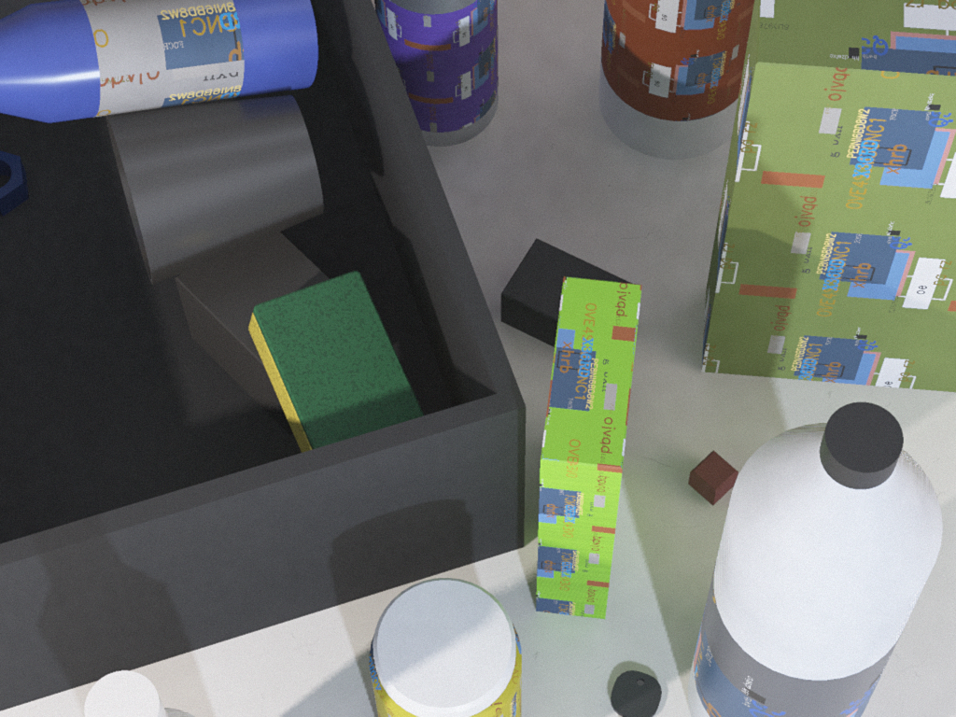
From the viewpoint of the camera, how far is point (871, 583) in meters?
0.839

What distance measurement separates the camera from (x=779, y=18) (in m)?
0.912

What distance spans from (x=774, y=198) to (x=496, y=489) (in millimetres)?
197

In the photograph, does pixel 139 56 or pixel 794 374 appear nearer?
pixel 139 56

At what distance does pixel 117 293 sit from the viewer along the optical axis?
1.186m

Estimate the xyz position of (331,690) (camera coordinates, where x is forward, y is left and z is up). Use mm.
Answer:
(1079, 75, -171)

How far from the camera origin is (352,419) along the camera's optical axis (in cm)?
105.0

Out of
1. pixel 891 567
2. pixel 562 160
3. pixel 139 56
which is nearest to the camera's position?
pixel 891 567

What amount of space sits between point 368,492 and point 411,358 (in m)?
0.187

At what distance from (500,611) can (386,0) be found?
35.2cm

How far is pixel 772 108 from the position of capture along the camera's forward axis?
3.051 feet

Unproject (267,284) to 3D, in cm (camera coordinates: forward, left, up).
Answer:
(110.9, 11.2, 3.9)

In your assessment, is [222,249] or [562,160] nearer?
[222,249]

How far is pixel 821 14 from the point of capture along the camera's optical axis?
0.913 metres

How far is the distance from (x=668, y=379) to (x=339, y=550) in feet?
0.750

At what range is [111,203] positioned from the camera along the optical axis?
121.4 cm

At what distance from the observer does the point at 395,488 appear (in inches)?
39.19
